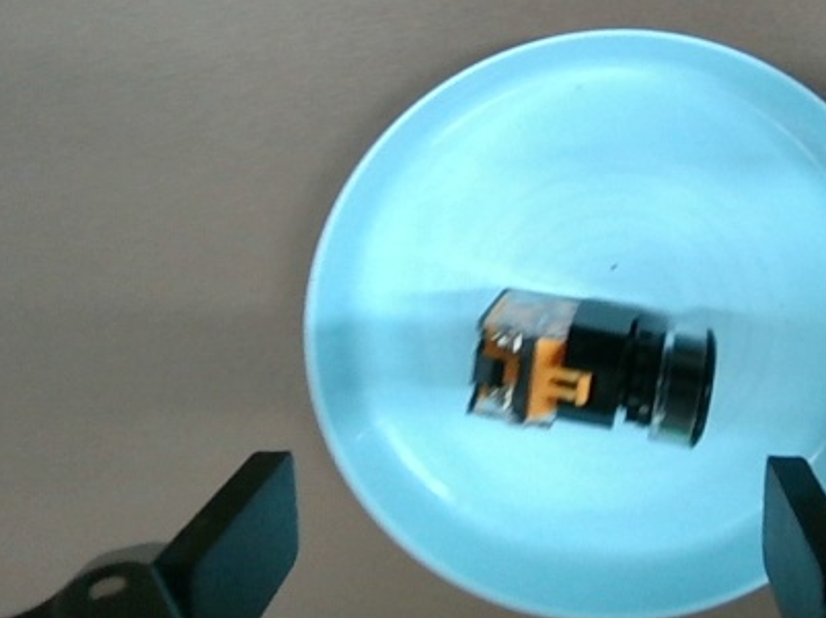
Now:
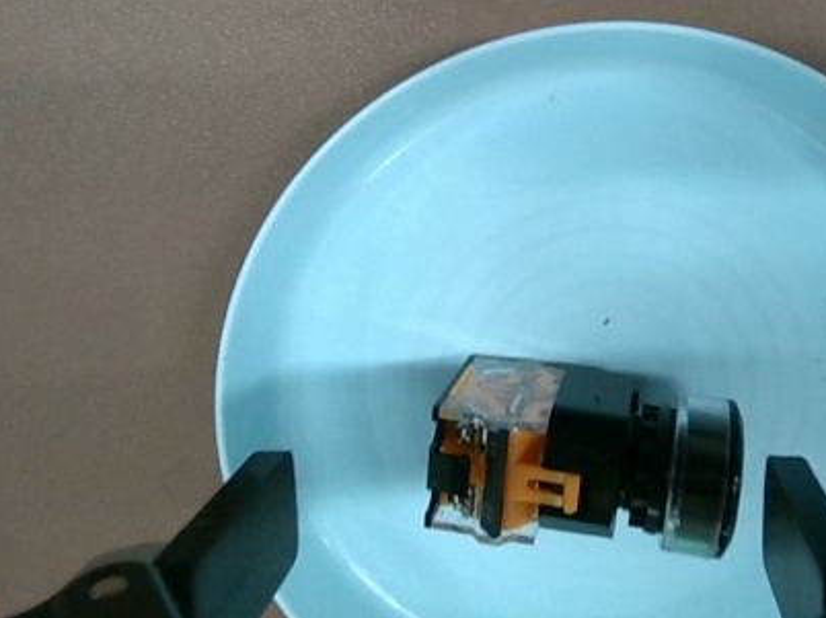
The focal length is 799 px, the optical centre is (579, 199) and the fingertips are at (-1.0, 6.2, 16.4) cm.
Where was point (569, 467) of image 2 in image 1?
[581, 368]
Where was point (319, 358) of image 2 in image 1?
[386, 286]
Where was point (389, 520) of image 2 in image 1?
[435, 415]
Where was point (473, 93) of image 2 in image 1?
[517, 81]
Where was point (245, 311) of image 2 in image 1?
[333, 244]
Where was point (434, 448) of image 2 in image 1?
[478, 351]
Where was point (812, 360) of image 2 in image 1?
[777, 305]
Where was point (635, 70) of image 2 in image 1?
[646, 68]
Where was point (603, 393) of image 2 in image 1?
[609, 318]
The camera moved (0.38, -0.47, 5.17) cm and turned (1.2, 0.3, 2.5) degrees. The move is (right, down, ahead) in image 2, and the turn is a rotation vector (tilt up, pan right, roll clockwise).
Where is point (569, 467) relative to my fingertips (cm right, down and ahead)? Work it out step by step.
Match in image 1: (581, 368)
Lens distortion: small
With the camera's turn undone = (581, 368) rotated by (-1.2, -0.3, -2.5) degrees = (585, 385)
Disparity in y = 385 - 467 = -82 px
Pixels from centre = 385 - 199 = 186 px
Depth = (focal length * move down - pixels from centre * move ahead) / disparity = (799 * (-0.47) - 186 * 5.17) / (-82) = (-375.53 - 961.62) / (-82) = -1337.15 / (-82) = 16.3 cm
Right of the camera = (x - centre x) * depth / focal length = (569 - 579) * 16.3 / 799 = -0.2 cm
Down from the camera = (y - centre y) * depth / focal length = (467 - 199) * 16.3 / 799 = 5.5 cm
Offset = (right, down, depth) - fingertips = (-0.2, 5.5, 16.3) - (-1.0, 6.2, 16.4) = (0.8, -0.7, -0.1) cm
Would the fingertips close on that exact spot? yes
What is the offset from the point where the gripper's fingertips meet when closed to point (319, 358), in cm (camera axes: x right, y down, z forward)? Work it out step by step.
Match in image 1: (386, 286)
Lens distortion: small
With the camera's turn undone = (386, 286) rotated by (-1.2, -0.3, -2.5) degrees = (385, 312)
Disparity in x = 385 - 319 = 66 px
Pixels from centre = 385 - 579 = -194 px
Depth = (focal length * move right - pixels from centre * move ahead) / disparity = (799 * 0.38 - (-194) * 5.17) / 66 = (303.62 - (-1002.98)) / 66 = 1306.6 / 66 = 19.8 cm
Right of the camera = (x - centre x) * depth / focal length = (319 - 579) * 19.8 / 799 = -6.4 cm
Down from the camera = (y - centre y) * depth / focal length = (358 - 199) * 19.8 / 799 = 3.9 cm
Offset = (right, down, depth) - fingertips = (-6.4, 3.9, 19.8) - (-1.0, 6.2, 16.4) = (-5.4, -2.3, 3.4) cm
Would the fingertips close on that exact spot? no
